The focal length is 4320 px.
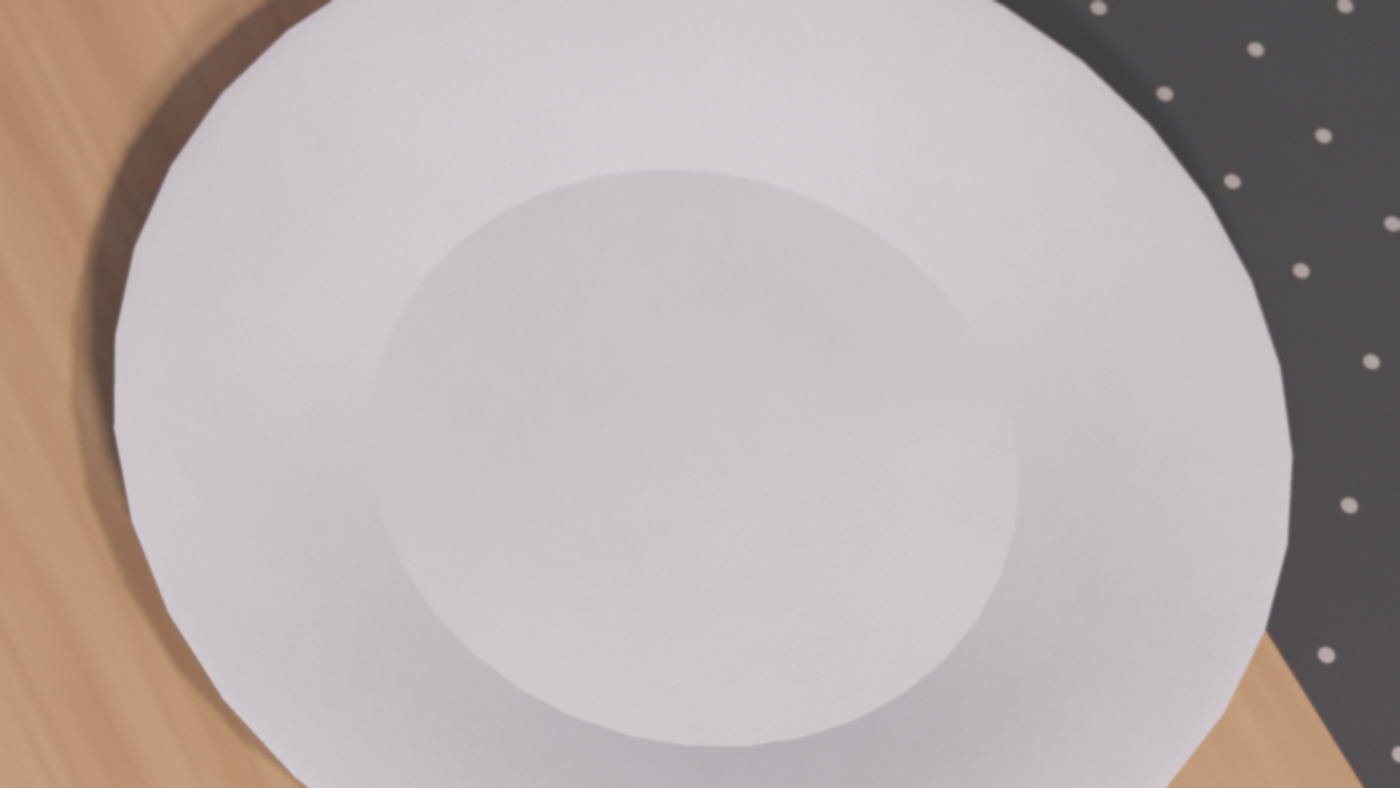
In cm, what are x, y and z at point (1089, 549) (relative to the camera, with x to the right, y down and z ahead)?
(5.5, 2.2, 61.2)

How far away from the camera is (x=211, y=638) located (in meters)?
0.57

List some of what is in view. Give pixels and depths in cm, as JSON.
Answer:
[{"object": "plate", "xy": [699, 404], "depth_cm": 62.0}]

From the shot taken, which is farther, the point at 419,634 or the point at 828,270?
the point at 828,270

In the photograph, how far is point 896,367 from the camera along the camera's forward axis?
0.63m

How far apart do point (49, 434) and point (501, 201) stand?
0.07m

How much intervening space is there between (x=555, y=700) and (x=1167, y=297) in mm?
110

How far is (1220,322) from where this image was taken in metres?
0.62

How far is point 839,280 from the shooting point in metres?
0.63

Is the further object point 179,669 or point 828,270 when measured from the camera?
point 828,270

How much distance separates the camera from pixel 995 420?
0.63 metres

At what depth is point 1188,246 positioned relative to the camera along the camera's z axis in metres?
0.63

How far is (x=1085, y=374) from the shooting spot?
2.052 feet

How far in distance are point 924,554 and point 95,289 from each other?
125 mm

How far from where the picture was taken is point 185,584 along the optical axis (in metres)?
0.58

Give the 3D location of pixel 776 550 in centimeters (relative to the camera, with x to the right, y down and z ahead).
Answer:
(1.1, 2.2, 61.0)
